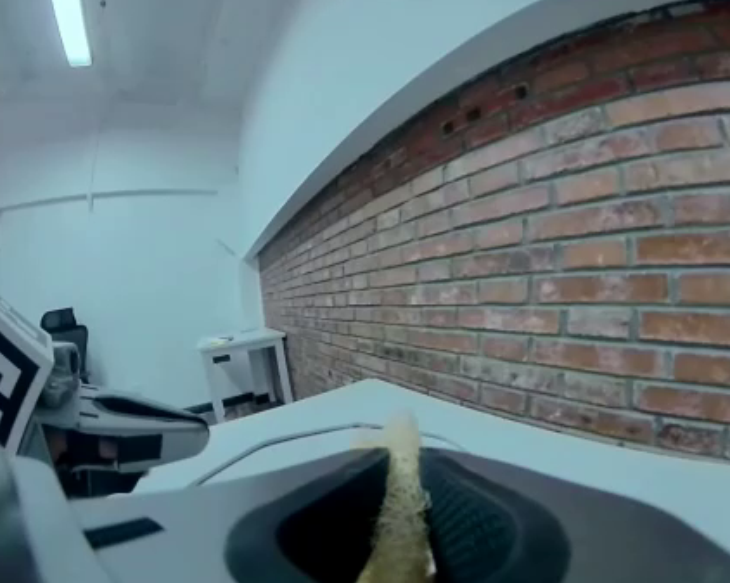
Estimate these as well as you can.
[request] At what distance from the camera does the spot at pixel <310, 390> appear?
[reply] 1515 millimeters.
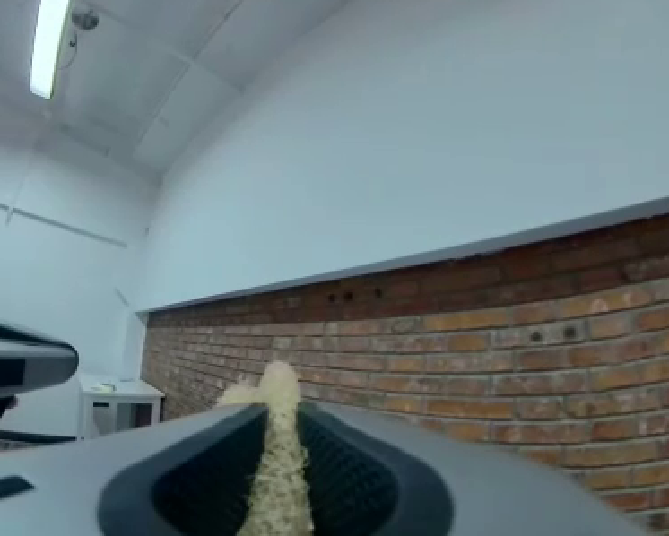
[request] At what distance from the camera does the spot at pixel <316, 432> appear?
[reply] 94 millimeters.
